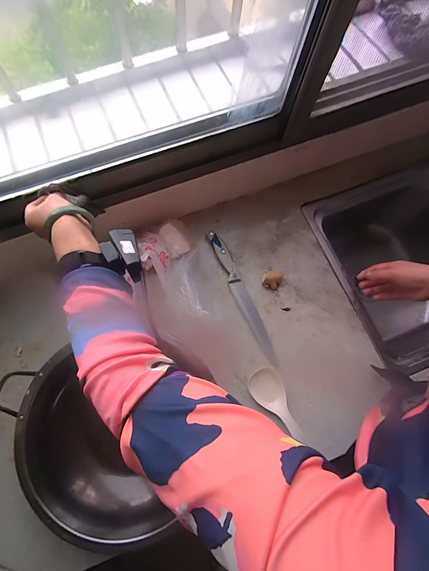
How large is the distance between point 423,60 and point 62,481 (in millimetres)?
1044

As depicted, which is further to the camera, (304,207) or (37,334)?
(304,207)

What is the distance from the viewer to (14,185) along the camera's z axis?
445 mm

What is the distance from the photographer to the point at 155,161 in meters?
0.491

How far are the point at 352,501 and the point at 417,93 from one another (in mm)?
743

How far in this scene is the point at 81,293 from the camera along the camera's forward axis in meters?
0.286

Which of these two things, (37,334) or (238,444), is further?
(37,334)

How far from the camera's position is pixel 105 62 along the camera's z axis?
0.579 metres

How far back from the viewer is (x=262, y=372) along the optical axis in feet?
1.860

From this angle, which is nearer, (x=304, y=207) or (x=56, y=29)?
(x=56, y=29)

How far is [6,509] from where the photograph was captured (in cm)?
45.1

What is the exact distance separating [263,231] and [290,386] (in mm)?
344

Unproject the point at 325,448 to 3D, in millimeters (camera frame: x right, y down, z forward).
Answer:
(212, 316, 535)

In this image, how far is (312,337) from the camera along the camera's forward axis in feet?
1.974

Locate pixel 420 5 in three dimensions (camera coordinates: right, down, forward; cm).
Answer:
(45.6, -62.2, 71.8)

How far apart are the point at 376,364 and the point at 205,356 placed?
34.9cm

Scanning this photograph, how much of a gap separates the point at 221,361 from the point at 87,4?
67.2 centimetres

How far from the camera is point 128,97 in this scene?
0.603m

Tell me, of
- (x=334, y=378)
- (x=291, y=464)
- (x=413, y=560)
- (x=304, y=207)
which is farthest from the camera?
(x=304, y=207)

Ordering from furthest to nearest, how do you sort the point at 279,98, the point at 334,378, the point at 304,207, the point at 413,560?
the point at 304,207 → the point at 334,378 → the point at 279,98 → the point at 413,560

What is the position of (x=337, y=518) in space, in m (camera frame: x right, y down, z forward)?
(0.061, 0.117, 0.137)

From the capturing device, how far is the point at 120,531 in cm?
40.8

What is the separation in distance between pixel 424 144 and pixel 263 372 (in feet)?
2.558
